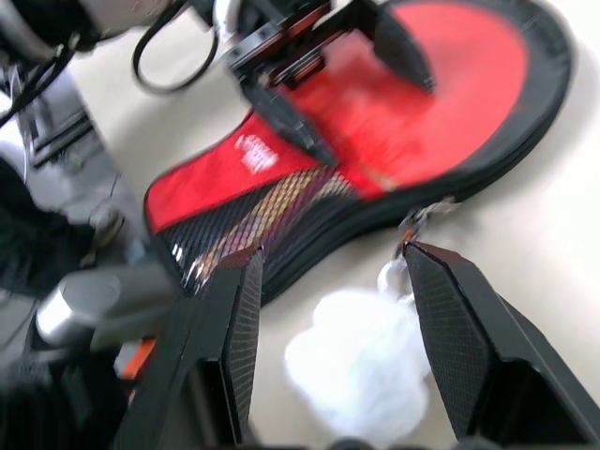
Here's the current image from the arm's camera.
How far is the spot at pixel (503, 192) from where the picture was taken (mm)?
198 millimetres
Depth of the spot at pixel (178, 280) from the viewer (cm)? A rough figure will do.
20 centimetres
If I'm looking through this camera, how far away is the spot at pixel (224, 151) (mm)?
236 millimetres
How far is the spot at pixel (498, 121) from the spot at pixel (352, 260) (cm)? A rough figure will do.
11 centimetres
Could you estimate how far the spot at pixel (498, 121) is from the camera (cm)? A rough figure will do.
20 centimetres
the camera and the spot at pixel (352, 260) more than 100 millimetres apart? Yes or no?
Yes
